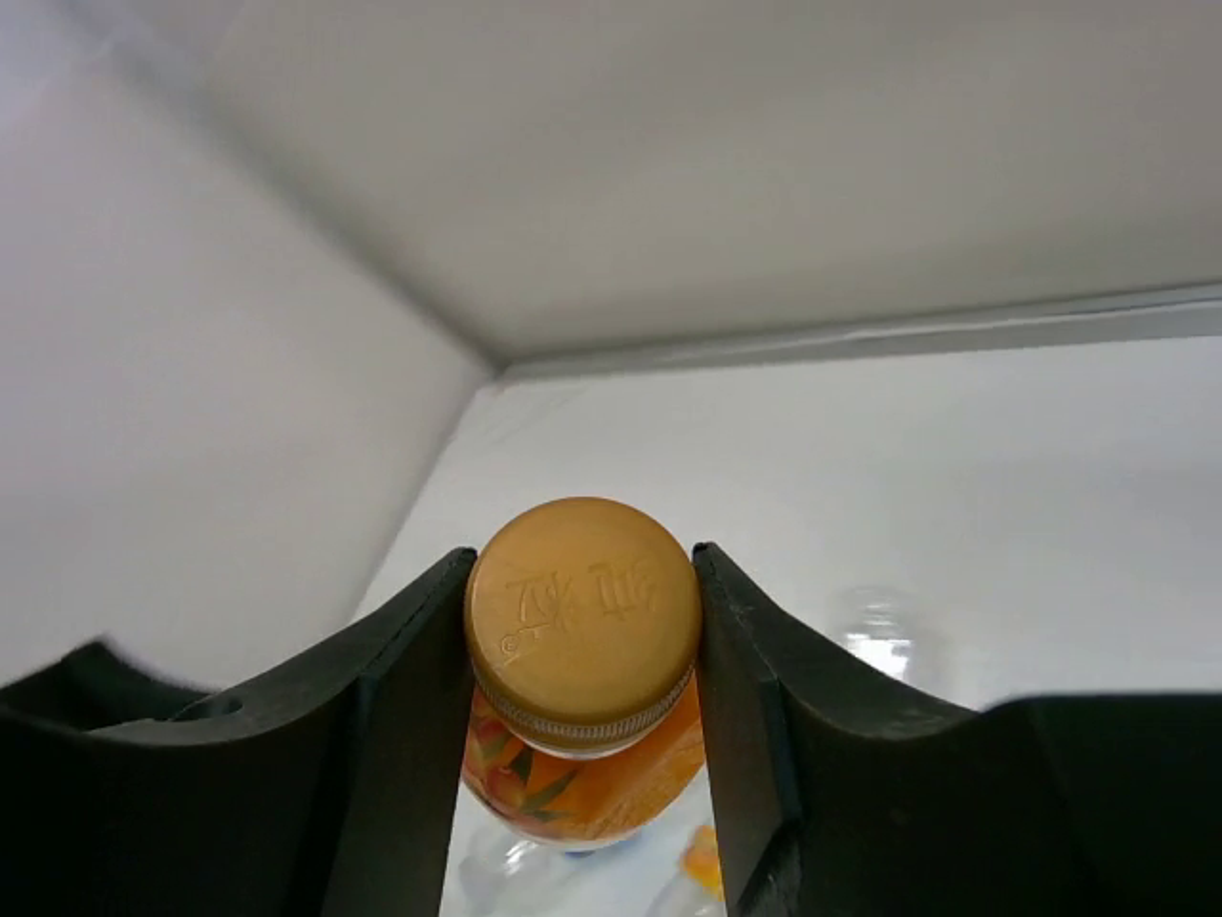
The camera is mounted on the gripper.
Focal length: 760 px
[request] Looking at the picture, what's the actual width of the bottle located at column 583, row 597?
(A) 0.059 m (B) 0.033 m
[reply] (B)
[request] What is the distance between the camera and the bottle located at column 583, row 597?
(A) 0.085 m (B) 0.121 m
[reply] (B)
